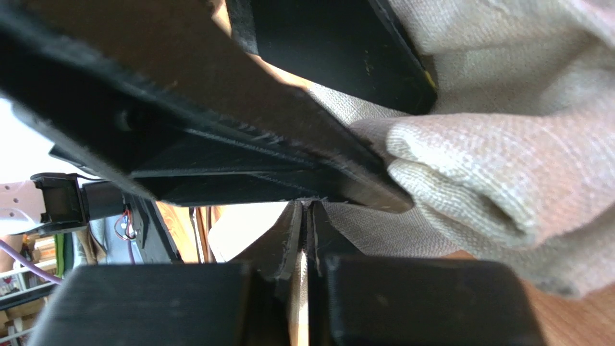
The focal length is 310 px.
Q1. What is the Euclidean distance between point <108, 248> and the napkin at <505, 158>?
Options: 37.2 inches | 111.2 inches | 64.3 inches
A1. 37.2 inches

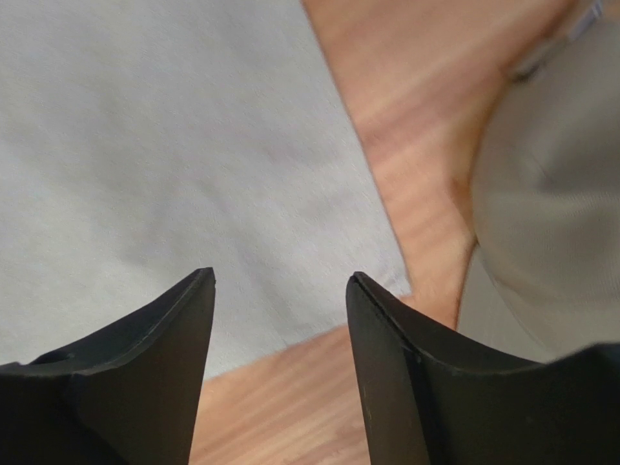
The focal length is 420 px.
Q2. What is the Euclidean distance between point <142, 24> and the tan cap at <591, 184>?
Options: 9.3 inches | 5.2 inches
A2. 9.3 inches

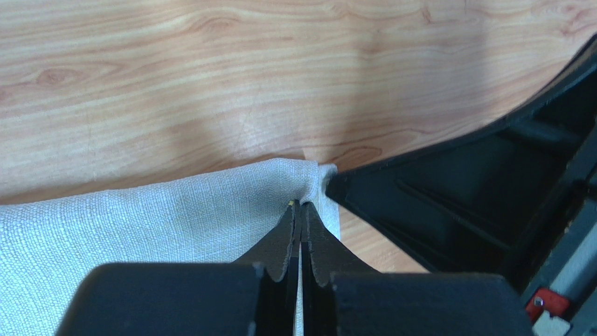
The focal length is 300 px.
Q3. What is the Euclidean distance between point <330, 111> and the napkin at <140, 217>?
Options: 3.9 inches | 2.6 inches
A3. 3.9 inches

